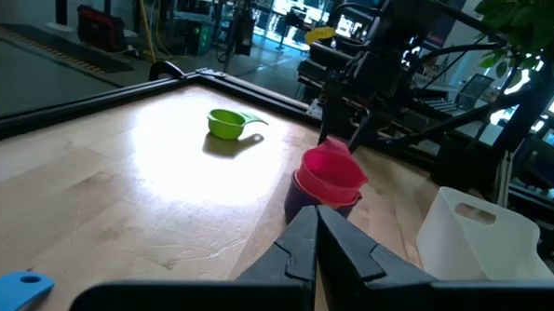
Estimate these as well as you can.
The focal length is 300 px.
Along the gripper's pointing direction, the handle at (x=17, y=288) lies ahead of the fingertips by 6.2 centimeters.
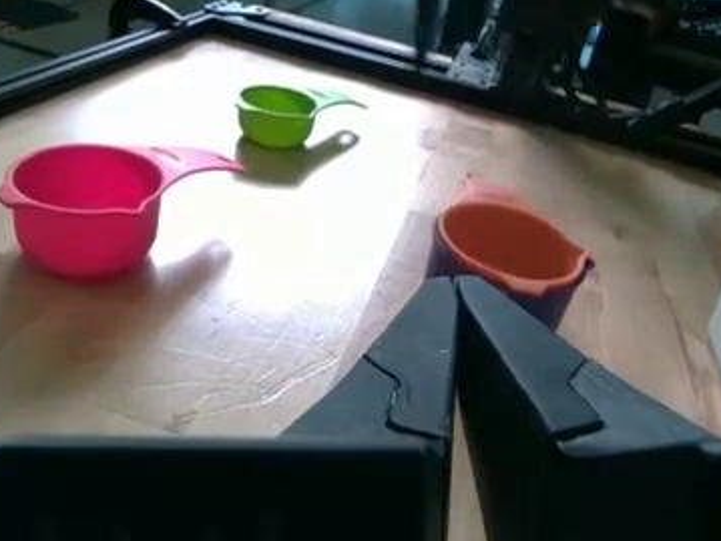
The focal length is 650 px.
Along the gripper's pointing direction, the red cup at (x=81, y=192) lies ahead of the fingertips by 24.5 centimeters.
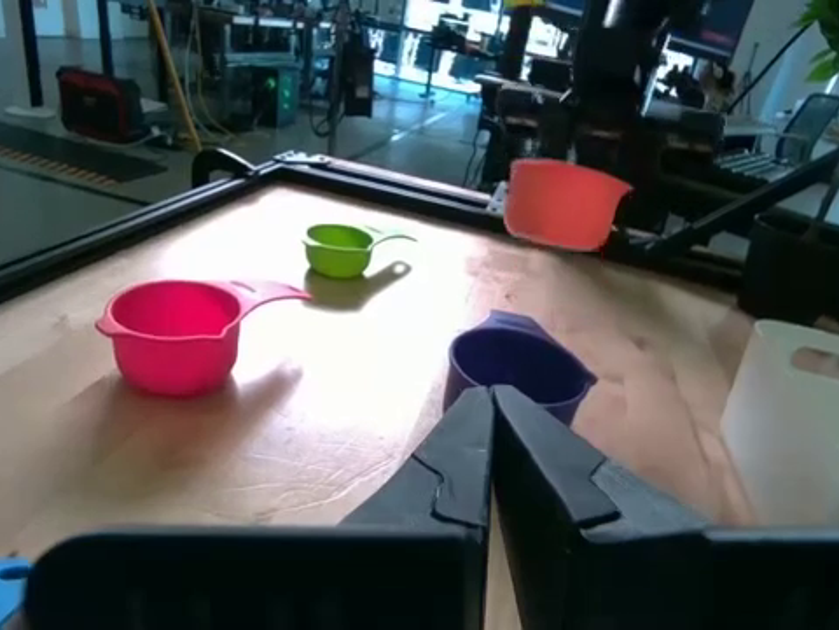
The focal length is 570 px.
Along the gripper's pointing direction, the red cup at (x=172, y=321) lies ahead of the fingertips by 24.5 centimeters.
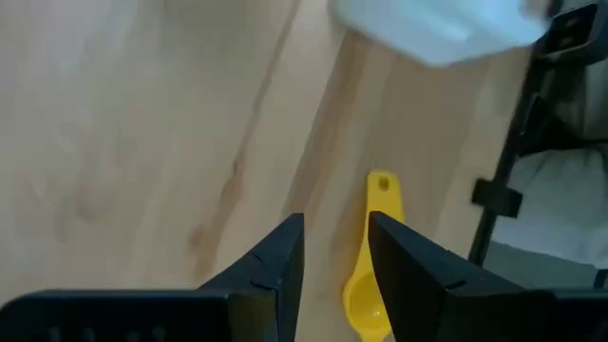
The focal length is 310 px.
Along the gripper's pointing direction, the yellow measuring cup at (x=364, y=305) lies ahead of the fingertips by 10.5 centimeters.
